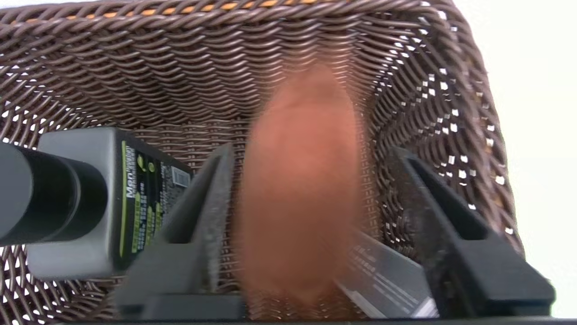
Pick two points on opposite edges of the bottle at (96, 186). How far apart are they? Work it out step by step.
Physical size ≈ 6.2 cm
Edges: (96, 127), (96, 276)
Size in the image = 276 - 127 = 149 px
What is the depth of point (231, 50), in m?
0.175
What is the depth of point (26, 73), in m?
0.182
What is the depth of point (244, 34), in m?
0.165
